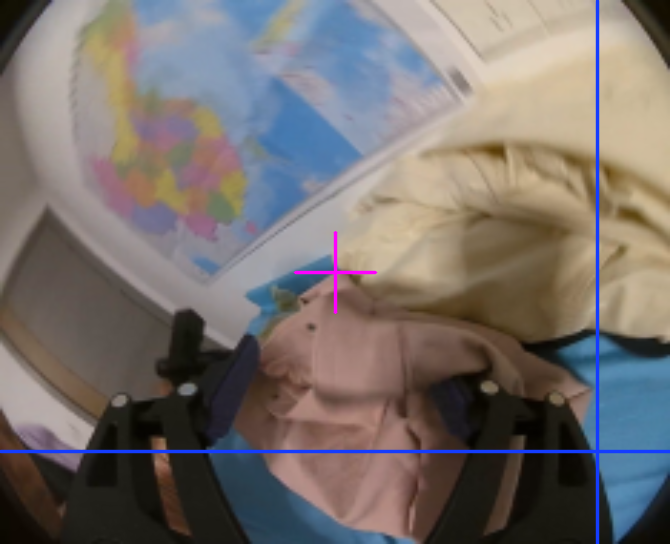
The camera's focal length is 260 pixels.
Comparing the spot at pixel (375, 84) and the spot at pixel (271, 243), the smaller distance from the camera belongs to the spot at pixel (375, 84).
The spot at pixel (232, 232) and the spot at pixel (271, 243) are 0.08 metres apart.
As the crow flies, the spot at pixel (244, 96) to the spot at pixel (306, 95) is 0.07 metres.
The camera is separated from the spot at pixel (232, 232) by 0.45 metres.
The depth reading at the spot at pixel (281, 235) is 0.42 metres.
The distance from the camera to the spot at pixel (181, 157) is 0.31 metres.
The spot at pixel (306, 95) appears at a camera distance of 0.20 metres.
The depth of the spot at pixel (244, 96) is 0.21 metres.
